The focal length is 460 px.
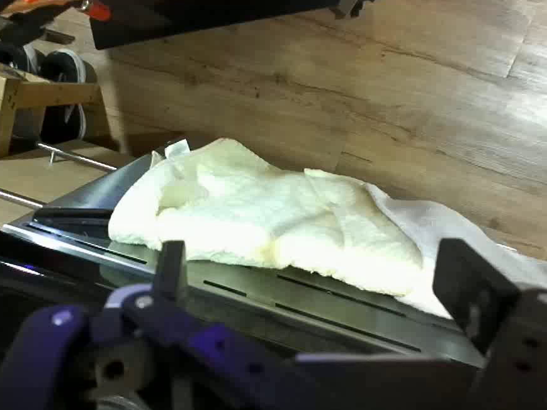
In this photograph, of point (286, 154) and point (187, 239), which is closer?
point (187, 239)

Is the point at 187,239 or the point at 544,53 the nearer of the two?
the point at 187,239

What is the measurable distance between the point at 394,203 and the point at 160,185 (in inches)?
10.31

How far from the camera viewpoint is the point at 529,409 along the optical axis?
0.252 feet

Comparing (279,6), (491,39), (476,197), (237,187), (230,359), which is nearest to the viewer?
(230,359)

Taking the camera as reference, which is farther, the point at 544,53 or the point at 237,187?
the point at 544,53

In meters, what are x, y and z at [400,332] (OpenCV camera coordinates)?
(0.106, 0.108, 0.401)

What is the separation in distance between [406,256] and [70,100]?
2.926 ft

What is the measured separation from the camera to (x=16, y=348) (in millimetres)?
91

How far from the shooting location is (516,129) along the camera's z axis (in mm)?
1180

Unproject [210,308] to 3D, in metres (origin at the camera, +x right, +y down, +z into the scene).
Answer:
(-0.049, 0.080, 0.350)

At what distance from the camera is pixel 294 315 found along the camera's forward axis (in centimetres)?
37.7

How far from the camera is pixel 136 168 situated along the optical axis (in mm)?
591

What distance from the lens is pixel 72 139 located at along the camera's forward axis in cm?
109.6

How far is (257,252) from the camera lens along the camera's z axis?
38.8 cm

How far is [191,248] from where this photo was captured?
38.6 cm

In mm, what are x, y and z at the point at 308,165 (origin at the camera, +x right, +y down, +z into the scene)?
(88, -103, 1211)

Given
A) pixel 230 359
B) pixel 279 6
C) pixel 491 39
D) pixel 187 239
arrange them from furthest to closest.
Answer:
pixel 491 39, pixel 279 6, pixel 187 239, pixel 230 359

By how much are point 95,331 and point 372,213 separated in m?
0.387

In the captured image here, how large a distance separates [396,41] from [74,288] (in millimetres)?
1015

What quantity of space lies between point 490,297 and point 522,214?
1239mm

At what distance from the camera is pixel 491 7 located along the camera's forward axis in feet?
3.618

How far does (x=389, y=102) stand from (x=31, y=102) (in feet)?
2.653
